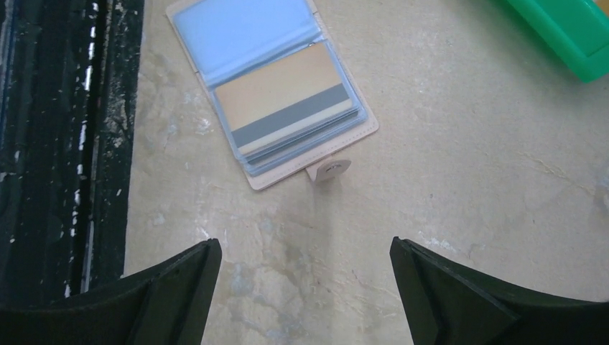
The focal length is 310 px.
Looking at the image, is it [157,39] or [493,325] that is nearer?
[493,325]

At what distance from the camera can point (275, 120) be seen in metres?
0.219

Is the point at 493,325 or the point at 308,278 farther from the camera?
the point at 308,278

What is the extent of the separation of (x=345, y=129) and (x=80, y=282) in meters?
0.225

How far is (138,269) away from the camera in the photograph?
228mm

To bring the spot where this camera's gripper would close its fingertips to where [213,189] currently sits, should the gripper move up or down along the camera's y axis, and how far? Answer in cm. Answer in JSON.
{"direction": "up", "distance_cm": 2.6}

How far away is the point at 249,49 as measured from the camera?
230 mm

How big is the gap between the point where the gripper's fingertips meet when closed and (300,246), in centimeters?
8.3

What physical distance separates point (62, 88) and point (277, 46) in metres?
0.167

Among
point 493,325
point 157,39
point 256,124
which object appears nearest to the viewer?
point 493,325

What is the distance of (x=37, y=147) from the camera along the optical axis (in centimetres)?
23.0

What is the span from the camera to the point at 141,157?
0.767 feet

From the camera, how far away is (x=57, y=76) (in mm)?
235

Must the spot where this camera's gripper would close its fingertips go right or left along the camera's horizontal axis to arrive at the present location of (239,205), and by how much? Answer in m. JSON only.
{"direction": "left", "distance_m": 0.050}

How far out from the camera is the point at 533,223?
0.227 meters

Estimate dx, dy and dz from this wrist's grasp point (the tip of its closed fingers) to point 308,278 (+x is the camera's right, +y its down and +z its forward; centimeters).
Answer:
(0.1, 3.8, 8.0)

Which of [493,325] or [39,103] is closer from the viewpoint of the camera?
[493,325]

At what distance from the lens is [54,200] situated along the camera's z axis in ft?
0.750

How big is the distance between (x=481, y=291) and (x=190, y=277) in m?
0.091

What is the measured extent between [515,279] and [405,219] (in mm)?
91

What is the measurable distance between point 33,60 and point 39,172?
8.6cm

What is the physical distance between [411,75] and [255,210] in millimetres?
155

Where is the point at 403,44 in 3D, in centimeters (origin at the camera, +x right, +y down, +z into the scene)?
(7.1, -10.0, 23.7)

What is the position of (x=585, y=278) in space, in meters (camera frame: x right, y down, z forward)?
(0.200, 0.074, 0.224)

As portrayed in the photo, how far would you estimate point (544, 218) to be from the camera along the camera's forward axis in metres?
0.227

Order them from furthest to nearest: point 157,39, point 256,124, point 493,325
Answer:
1. point 157,39
2. point 256,124
3. point 493,325

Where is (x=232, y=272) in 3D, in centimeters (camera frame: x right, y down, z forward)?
(-5.7, 7.0, 22.7)
